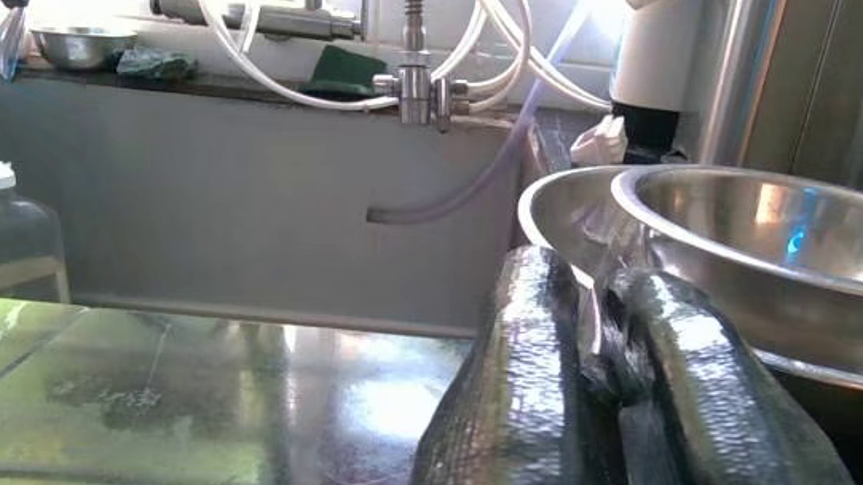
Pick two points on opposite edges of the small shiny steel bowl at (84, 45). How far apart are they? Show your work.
Physical size ~ 3.7 cm
Endpoints: (84, 27), (84, 70)
Size in the image = 70 - 27 = 43 px
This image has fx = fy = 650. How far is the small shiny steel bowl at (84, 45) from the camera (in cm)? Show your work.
Depth = focal length * physical size / size in the image = 650 * 3.7 / 43 = 55.9 cm
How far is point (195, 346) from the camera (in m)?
0.179
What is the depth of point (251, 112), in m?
0.579
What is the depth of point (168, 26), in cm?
58.6
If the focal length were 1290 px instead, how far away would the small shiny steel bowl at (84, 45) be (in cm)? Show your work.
Depth = focal length * physical size / size in the image = 1290 * 3.7 / 43 = 111.0 cm
